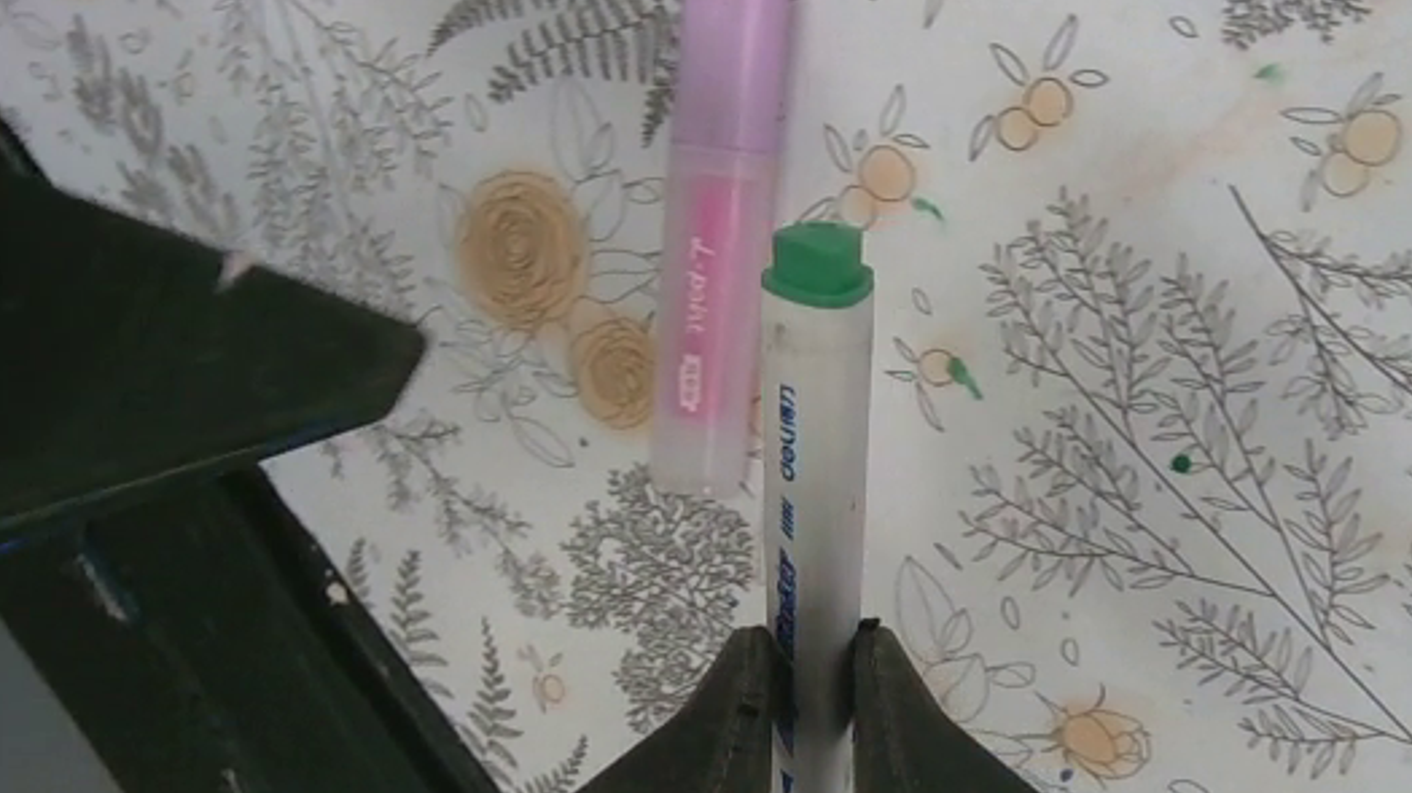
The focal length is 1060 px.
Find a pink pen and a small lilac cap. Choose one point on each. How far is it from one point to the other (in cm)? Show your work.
Pink pen: at (722, 189), depth ≈ 22.5 cm
Small lilac cap: at (732, 63), depth ≈ 21.8 cm
Offset in the image plane ≈ 2.4 cm
Depth offset = 22.5 - 21.8 = 0.7 cm
Straight-line distance = √(offset in the image plane² + depth offset²) = √(2.4² + 0.7²) = 2.5 cm
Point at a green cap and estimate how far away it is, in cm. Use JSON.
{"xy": [816, 270], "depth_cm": 11.3}
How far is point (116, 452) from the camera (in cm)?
11.7
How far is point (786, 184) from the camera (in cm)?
23.7
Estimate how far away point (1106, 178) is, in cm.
21.2
